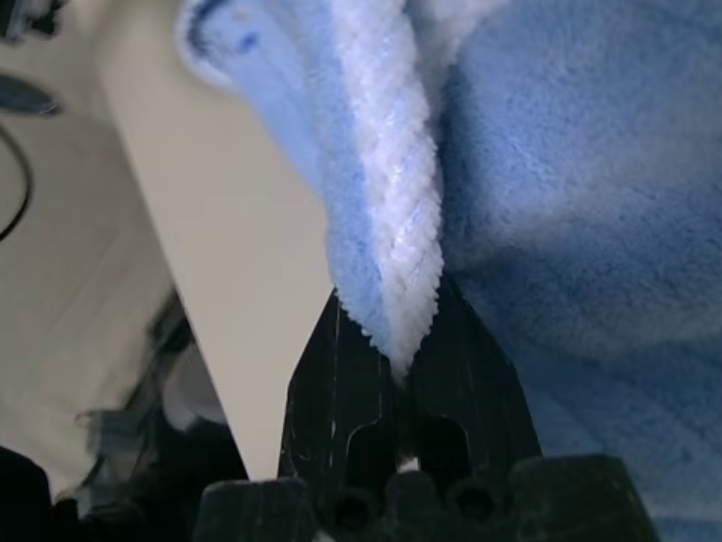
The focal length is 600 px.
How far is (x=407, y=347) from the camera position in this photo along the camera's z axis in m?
0.100

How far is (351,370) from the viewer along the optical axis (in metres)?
0.094

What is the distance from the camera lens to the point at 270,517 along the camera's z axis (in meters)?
0.066

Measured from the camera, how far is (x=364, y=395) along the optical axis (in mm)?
88

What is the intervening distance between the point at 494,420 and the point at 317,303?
0.531ft

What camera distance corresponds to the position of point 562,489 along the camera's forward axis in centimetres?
6.8

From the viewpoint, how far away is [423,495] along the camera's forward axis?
0.068 m

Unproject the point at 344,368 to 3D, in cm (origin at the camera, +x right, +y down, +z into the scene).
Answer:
(-0.3, 1.5, 9.4)

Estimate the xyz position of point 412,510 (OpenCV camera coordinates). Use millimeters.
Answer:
(5, 26, 66)

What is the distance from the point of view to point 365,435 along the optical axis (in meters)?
0.084

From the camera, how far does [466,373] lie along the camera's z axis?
91mm

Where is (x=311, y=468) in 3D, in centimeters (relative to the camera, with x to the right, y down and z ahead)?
(-0.7, 2.6, 8.0)

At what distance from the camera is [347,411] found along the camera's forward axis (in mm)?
86
